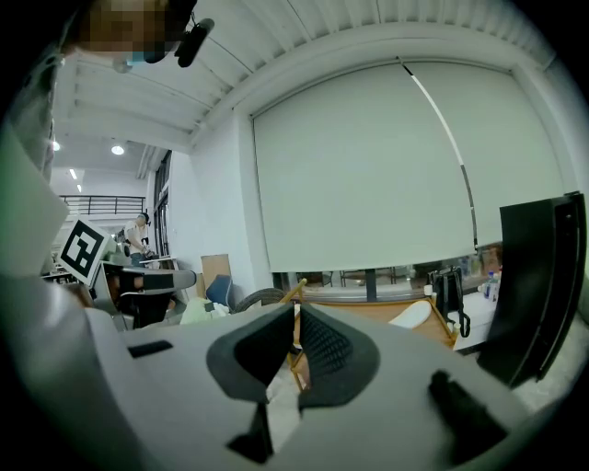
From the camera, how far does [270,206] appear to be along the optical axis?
4.335ft

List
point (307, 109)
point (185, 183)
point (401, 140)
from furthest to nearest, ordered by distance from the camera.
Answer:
1. point (185, 183)
2. point (307, 109)
3. point (401, 140)

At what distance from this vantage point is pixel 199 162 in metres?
1.645

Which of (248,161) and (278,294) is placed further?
(248,161)

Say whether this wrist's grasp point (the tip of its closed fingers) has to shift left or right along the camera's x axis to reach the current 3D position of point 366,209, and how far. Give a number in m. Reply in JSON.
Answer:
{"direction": "right", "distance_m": 0.513}

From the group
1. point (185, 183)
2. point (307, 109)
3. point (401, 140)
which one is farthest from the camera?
point (185, 183)

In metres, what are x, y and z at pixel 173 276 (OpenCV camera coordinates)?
(-0.164, 0.055, 0.145)

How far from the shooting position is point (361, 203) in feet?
3.121

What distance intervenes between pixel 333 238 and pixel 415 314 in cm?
73.2

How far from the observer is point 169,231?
91.65 inches

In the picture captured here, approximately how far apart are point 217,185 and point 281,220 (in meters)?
0.874

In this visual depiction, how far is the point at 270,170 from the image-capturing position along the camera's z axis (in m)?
1.305

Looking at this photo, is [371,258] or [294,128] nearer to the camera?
[371,258]

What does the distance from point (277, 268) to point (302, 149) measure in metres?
1.134

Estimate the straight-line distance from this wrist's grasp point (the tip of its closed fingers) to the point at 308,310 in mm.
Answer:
19

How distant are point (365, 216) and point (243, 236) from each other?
103.7 centimetres

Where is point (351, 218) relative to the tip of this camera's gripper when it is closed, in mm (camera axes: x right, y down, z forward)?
(412, -177, 885)

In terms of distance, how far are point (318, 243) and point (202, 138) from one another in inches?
90.97

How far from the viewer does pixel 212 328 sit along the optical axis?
2.37 inches

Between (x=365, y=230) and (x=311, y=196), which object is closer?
(x=365, y=230)

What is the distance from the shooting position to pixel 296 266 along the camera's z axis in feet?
3.995

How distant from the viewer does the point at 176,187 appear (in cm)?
212.5

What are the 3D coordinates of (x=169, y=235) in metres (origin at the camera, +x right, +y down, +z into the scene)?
(-2.688, -0.003, 2.339)

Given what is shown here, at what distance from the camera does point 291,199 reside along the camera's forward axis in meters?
1.210

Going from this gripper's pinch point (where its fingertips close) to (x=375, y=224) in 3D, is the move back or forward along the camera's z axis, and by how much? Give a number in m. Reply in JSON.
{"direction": "forward", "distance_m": 0.806}

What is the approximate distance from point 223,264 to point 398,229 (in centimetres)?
164.6

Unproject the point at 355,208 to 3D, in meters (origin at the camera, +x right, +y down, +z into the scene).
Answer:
(0.435, -0.198, 0.971)
